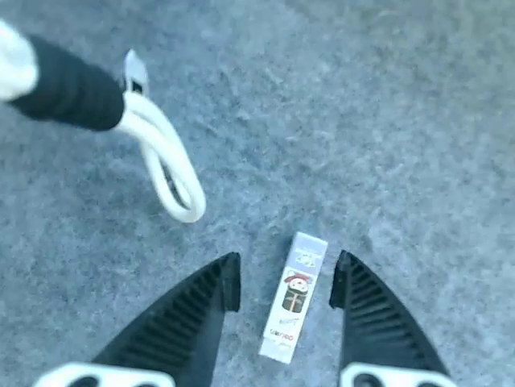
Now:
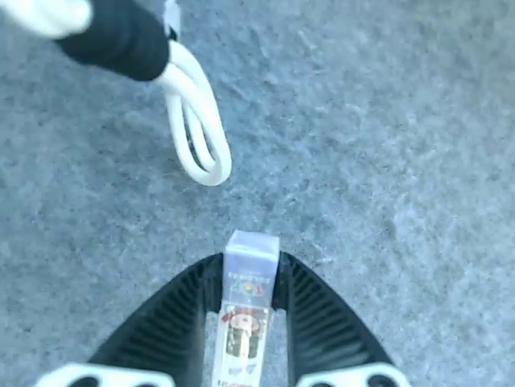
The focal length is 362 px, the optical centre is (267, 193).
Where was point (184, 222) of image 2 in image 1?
[174, 260]
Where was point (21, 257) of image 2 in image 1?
[16, 314]
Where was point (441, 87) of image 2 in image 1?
[403, 103]
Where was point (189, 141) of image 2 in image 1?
[169, 182]
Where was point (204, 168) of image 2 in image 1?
[186, 206]
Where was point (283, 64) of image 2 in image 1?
[253, 100]
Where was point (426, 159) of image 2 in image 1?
[395, 173]
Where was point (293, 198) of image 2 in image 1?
[274, 225]
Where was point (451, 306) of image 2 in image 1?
[441, 312]
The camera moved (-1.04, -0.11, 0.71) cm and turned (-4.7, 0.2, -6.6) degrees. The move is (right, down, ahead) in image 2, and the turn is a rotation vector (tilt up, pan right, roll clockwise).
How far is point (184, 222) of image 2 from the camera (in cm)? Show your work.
Same point in image 1: (174, 260)
Lens distortion: small
Corrected for the turn = (174, 260) rotated by (4.7, -0.2, 6.6) degrees = (168, 219)
Disparity in x = 168 - 184 = -16 px
Pixels from centre = 168 - 267 = -99 px
Depth = (focal length * move right - pixels from centre * move ahead) / disparity = (362 * (-1.04) - (-99) * 0.71) / (-16) = (-376.48 - (-70.29)) / (-16) = -306.19 / (-16) = 19.1 cm
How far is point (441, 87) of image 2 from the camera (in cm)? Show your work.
Same point in image 1: (403, 103)
Lens distortion: small
Corrected for the turn = (403, 103) rotated by (4.7, -0.2, 6.6) degrees = (416, 88)
Disparity in x = 416 - 441 = -25 px
Pixels from centre = 416 - 267 = 149 px
Depth = (focal length * move right - pixels from centre * move ahead) / disparity = (362 * (-1.04) - 149 * 0.71) / (-25) = (-376.48 - 105.79) / (-25) = -482.27 / (-25) = 19.3 cm
